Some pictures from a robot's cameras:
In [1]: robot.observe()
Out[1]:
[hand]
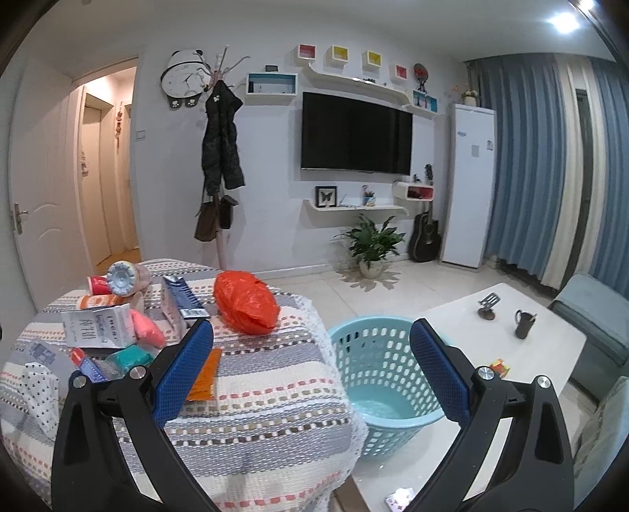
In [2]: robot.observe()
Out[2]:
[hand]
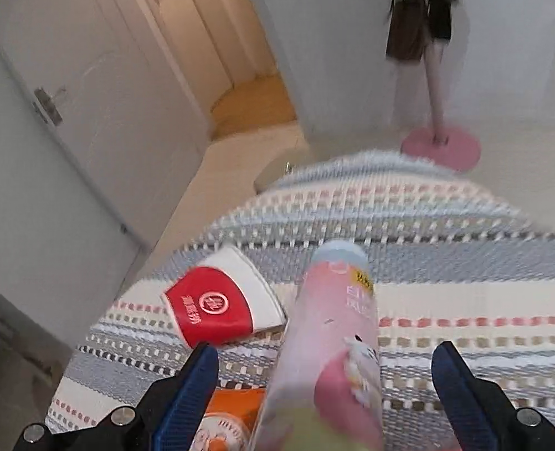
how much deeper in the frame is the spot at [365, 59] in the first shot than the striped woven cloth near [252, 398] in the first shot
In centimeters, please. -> About 139.3 centimetres.
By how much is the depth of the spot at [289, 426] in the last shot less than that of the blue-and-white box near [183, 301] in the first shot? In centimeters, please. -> 18.0 centimetres.
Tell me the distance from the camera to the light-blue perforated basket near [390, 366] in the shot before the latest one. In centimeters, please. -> About 51.4 centimetres.
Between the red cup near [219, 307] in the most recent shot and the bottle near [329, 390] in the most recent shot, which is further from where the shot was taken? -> The red cup.
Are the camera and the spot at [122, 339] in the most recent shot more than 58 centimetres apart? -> No.
